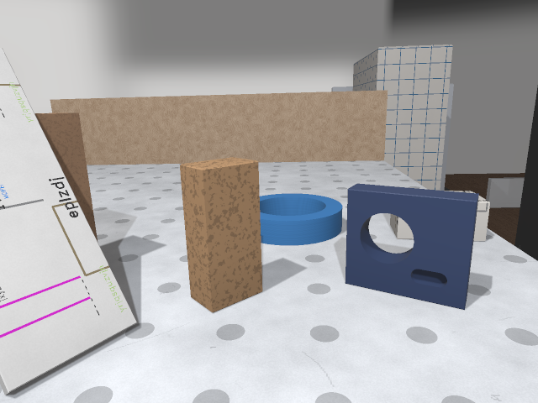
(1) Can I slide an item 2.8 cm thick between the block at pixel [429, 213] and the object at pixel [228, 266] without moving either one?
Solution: yes
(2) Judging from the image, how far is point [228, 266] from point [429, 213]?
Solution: 13.0 cm
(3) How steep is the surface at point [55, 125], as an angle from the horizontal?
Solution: 90°
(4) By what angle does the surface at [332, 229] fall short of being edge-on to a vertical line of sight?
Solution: 0°
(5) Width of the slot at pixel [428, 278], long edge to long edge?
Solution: 1.0 cm
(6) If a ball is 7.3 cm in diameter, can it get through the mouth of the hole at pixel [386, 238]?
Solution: no
